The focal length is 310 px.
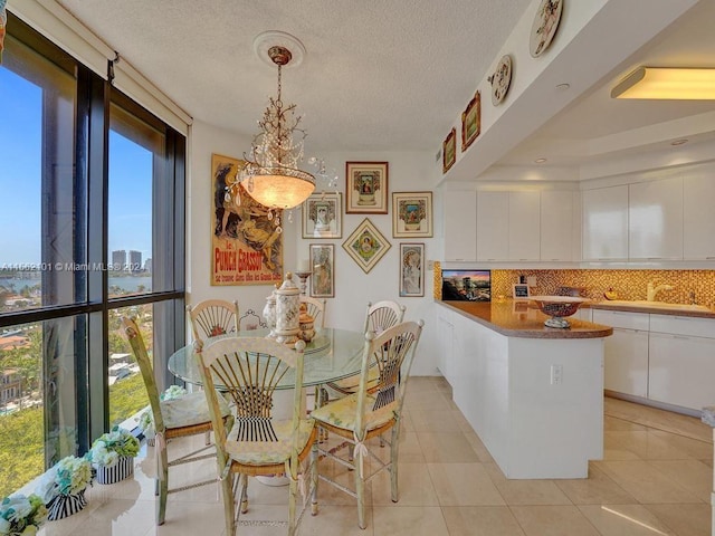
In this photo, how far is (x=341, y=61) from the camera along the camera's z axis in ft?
6.86

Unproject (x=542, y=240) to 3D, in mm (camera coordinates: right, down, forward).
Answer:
(2083, -308, 3480)

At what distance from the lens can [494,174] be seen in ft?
11.2

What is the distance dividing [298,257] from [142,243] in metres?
1.68

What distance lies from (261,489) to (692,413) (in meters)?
3.68

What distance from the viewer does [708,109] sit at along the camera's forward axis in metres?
2.50

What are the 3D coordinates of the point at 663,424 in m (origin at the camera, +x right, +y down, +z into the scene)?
(2.60, 1.33, 2.63)

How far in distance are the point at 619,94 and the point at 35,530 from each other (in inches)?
167

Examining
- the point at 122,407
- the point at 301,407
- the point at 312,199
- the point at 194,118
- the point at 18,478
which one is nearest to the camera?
the point at 301,407

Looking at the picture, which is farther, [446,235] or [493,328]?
[446,235]

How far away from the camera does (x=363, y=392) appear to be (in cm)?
154

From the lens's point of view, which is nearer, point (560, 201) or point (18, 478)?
point (18, 478)

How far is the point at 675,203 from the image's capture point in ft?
9.84

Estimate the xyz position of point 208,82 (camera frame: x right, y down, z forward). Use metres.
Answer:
(-1.14, -1.42, 2.36)

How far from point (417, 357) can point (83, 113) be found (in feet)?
12.3

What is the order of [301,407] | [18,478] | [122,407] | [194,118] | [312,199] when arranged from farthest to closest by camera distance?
1. [312,199]
2. [194,118]
3. [122,407]
4. [18,478]
5. [301,407]

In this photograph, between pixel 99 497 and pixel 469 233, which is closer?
pixel 99 497

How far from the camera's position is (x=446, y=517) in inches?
65.6

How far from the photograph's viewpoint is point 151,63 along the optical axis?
84.9 inches

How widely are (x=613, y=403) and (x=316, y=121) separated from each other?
4.02 m

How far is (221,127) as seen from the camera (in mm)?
3199

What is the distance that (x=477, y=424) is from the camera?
95.0 inches

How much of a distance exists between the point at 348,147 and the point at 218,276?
2083 mm
